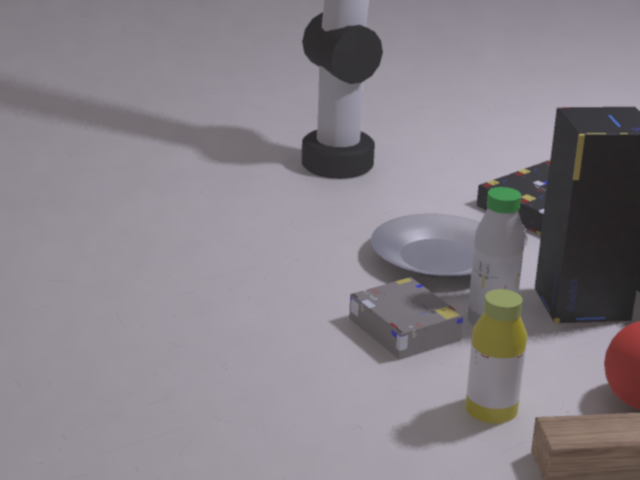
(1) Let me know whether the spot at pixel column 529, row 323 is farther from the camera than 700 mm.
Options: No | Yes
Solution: Yes
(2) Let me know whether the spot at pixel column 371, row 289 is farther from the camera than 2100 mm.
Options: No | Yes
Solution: No
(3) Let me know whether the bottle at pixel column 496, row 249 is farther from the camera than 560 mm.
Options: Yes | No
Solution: Yes
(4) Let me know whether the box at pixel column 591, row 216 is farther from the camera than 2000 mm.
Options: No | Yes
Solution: No
